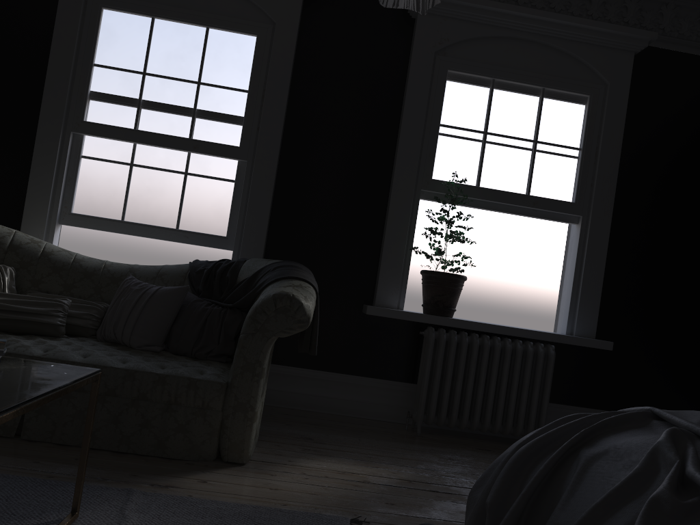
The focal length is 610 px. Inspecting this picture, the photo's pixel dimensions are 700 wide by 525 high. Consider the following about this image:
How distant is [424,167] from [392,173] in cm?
26

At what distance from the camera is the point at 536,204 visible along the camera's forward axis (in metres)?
4.98

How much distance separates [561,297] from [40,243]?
4.21 meters

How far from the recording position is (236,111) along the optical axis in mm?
4820

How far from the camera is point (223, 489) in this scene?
2817mm

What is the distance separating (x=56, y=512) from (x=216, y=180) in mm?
3047

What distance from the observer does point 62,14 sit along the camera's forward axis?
4670mm

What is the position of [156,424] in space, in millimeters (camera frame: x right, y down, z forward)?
(-1015, 783, 3175)

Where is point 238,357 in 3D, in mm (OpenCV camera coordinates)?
(-592, 443, 3227)

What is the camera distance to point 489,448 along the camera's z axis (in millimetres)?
4487

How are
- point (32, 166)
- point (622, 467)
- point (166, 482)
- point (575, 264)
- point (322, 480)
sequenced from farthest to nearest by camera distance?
point (575, 264), point (32, 166), point (322, 480), point (166, 482), point (622, 467)

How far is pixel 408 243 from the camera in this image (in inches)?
193

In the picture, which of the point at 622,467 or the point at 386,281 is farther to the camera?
the point at 386,281

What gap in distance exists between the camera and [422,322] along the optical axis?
5.00 metres

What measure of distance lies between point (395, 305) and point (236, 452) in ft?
6.63

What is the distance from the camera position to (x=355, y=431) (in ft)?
14.4

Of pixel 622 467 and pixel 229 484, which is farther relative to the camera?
pixel 229 484

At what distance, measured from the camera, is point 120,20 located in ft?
15.6

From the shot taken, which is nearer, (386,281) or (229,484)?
(229,484)

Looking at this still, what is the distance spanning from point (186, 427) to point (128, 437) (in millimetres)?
289

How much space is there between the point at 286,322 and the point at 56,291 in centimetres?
183

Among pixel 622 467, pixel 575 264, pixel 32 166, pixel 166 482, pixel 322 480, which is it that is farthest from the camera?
pixel 575 264

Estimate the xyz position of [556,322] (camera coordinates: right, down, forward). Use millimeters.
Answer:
(1840, 430, 5393)
